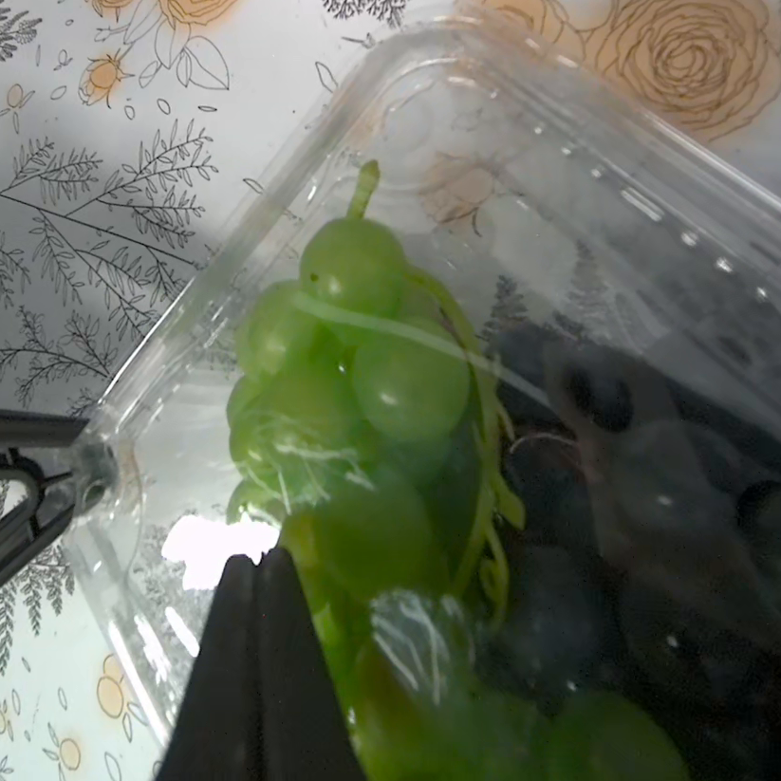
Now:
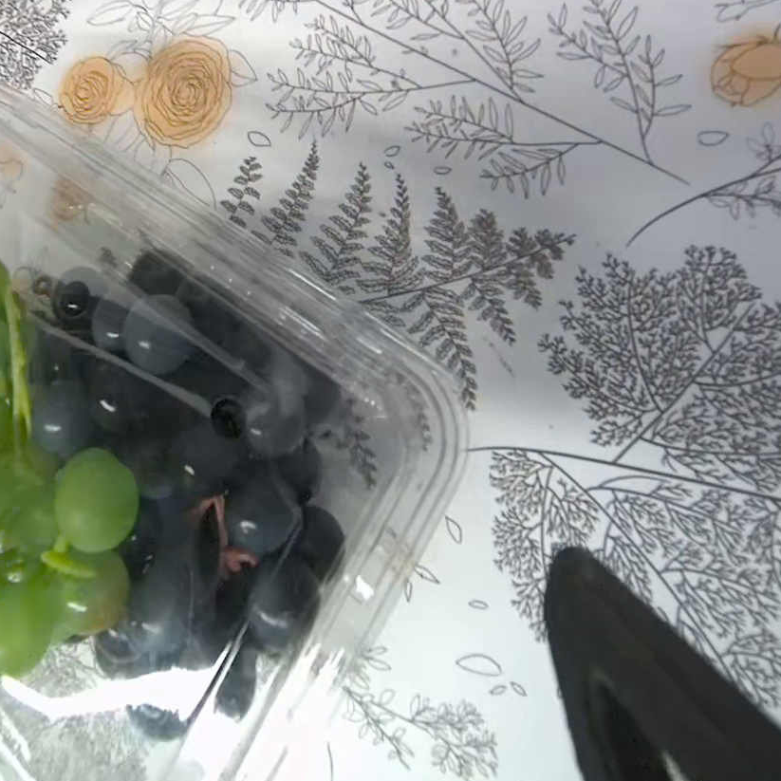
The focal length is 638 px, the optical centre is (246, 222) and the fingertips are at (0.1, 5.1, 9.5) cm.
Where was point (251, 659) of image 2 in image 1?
out of view
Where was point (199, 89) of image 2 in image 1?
[713, 57]
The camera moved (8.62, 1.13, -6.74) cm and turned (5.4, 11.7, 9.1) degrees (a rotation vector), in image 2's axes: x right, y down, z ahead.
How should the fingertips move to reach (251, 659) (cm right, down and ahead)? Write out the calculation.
Same point in image 1: out of view, so can't triangulate
Depth by eye ≈ 16.2 cm
Right of the camera ≈ 0.1 cm
Down from the camera ≈ 10.3 cm
Offset = (right, down, depth) − fingertips = (0.1, 10.3, 16.2) − (0.1, 5.1, 9.5) = (0.0, 5.2, 6.7) cm
Between the fingers? no
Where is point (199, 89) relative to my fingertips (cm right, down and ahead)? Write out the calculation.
Same point in image 1: (713, 57)
Lens distortion: small
With the camera's turn undone = (713, 57) rotated by (-5.4, -11.7, -9.1) degrees = (507, 81)
Parallax in x = 507 − 199 = 308 px
Pixels from centre = 507 − 246 = 261 px
Depth = (focal length × move right − pixels from centre × move ahead) / parallax = (638 × 8.62 − 261 × (-6.74)) / 308 = (5499.56 − (-1759.14)) / 308 = 7258.7 / 308 = 23.6 cm
Right of the camera ≈ -1.7 cm
Down from the camera ≈ -4.6 cm
Offset = (right, down, depth) − fingertips = (-1.7, -4.6, 23.6) − (0.1, 5.1, 9.5) = (-1.8, -9.7, 14.1) cm
Between the fingers? no
